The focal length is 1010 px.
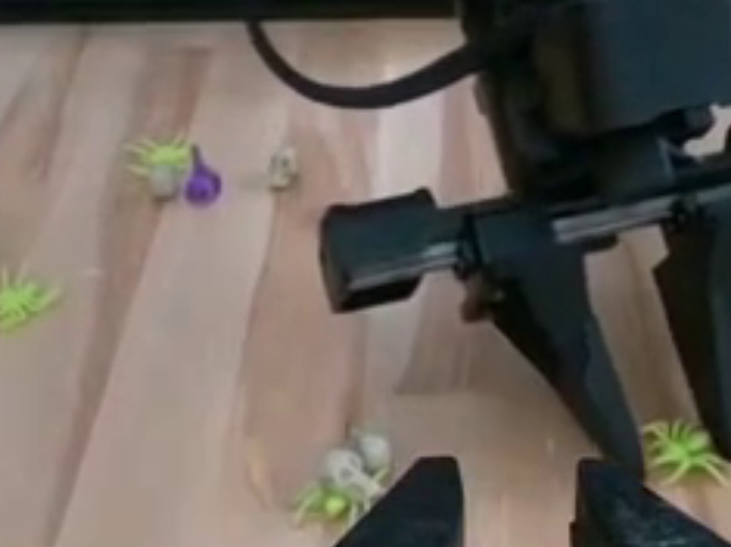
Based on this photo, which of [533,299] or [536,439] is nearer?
[533,299]

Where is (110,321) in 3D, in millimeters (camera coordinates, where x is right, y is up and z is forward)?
(-90, -18, 367)

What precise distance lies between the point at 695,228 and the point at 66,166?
272mm

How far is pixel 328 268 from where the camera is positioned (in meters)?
0.286

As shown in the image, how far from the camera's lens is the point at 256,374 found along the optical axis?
0.342m

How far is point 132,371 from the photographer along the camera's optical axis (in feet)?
1.134

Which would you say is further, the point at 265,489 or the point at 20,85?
the point at 20,85

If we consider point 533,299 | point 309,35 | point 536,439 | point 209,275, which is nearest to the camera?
point 533,299

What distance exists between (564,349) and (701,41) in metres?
0.092

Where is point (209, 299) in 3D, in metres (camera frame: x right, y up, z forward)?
(-0.056, -0.010, 0.374)

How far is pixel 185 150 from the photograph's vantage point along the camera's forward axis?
17.77 inches

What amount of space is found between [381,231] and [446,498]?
19.7 centimetres

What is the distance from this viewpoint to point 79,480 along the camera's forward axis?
0.310 meters

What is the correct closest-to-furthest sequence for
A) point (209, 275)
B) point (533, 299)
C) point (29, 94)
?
point (533, 299), point (209, 275), point (29, 94)

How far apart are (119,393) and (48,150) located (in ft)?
0.542

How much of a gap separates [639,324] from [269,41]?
23.5 centimetres

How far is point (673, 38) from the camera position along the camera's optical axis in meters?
0.254

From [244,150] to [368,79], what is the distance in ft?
0.266

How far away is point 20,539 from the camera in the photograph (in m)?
0.294

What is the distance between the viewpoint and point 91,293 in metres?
0.380

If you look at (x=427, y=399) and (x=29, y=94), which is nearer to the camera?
(x=427, y=399)

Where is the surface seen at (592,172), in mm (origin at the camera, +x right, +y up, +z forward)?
(66, 29, 293)

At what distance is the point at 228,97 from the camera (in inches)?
19.32
